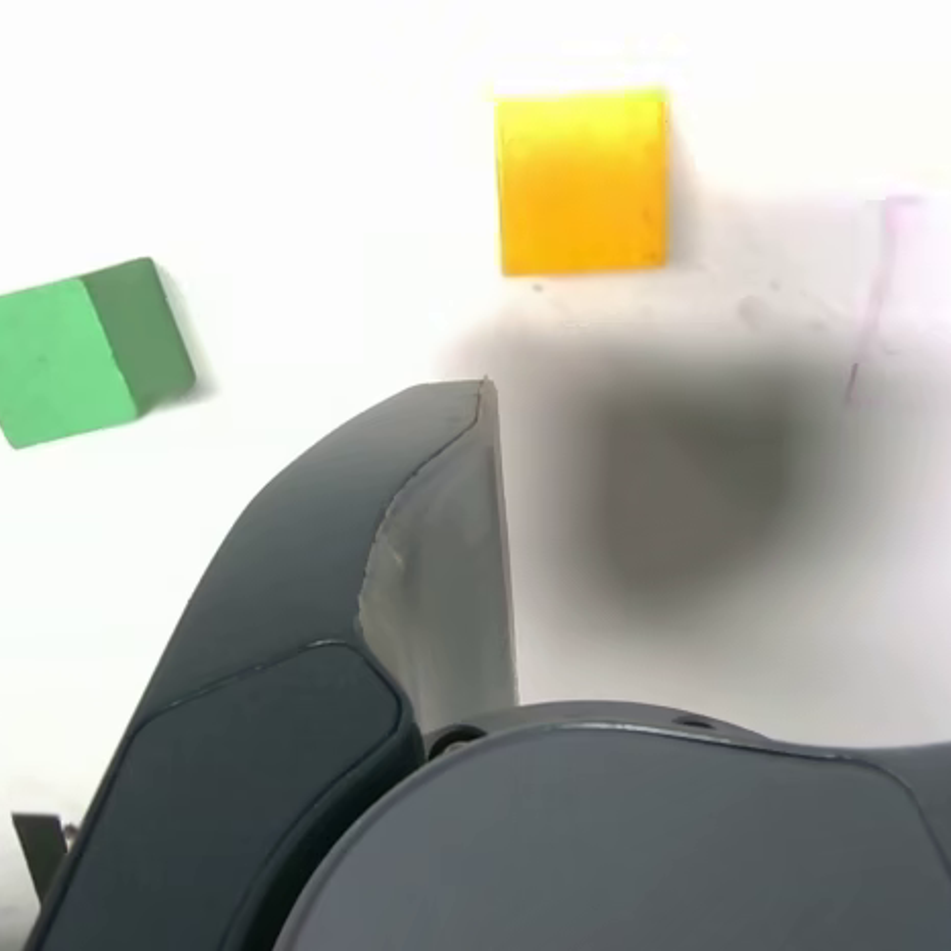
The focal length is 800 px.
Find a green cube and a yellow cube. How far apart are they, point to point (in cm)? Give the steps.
Green cube: at (70, 358), depth ≈ 20.6 cm
Yellow cube: at (582, 160), depth ≈ 18.3 cm
Difference in the image plane ≈ 13.7 cm
Depth difference = 20.6 - 18.3 = 2.3 cm
Total distance = sqrt(difference in the image plane^2 + depth difference^2) = sqrt(13.7^2 + 2.3^2) = 13.9 cm
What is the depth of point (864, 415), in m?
0.24
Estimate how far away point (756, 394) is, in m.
0.24
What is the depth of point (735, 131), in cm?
21.4
